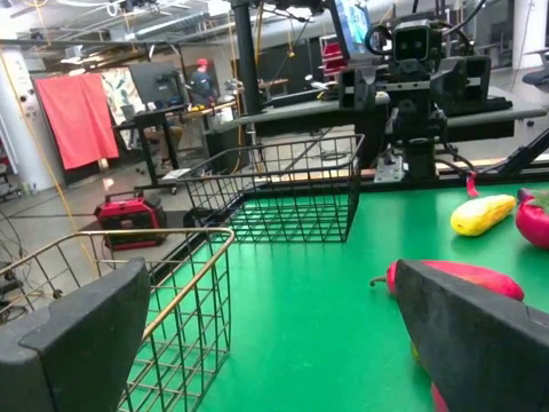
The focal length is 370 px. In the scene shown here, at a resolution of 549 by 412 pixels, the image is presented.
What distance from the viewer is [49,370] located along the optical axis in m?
0.06

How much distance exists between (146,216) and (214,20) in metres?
3.87

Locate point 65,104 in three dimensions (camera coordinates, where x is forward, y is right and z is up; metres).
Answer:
(5.007, -2.971, 1.442)

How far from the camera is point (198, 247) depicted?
0.62 metres

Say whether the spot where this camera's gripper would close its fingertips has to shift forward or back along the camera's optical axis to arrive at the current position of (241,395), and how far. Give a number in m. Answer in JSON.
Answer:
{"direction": "forward", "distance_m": 0.198}

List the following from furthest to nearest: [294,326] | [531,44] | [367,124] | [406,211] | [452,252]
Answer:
[531,44]
[367,124]
[406,211]
[452,252]
[294,326]

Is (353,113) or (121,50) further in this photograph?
(121,50)

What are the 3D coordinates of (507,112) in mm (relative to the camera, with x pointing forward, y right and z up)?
(931, 551, 222)

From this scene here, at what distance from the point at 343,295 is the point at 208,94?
16.111 ft

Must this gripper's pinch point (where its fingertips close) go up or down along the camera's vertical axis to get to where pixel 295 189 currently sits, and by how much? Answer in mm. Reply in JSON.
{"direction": "up", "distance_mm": 54}

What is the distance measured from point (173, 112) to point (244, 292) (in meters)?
3.99

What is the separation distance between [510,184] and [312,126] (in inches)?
20.94

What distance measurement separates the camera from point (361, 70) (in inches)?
20.63

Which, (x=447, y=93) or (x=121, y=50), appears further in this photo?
(x=121, y=50)

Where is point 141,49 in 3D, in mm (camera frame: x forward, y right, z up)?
(5356, -1990, 2326)

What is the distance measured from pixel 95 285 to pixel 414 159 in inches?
27.48

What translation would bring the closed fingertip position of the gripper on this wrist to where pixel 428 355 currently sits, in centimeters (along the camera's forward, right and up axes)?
(-1.6, 3.8, -1.7)

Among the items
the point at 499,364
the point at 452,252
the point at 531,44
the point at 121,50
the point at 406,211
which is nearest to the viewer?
the point at 499,364

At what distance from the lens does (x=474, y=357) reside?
79 millimetres

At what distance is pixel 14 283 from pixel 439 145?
3005mm

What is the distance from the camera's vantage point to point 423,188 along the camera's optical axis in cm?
70.2

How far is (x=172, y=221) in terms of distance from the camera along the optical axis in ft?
10.54

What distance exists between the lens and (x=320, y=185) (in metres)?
0.78

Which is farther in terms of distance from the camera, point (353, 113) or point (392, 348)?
point (353, 113)

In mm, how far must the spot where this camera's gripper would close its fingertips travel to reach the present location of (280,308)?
324

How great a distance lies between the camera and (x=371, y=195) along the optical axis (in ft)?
2.35

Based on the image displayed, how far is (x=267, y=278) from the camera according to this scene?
489 mm
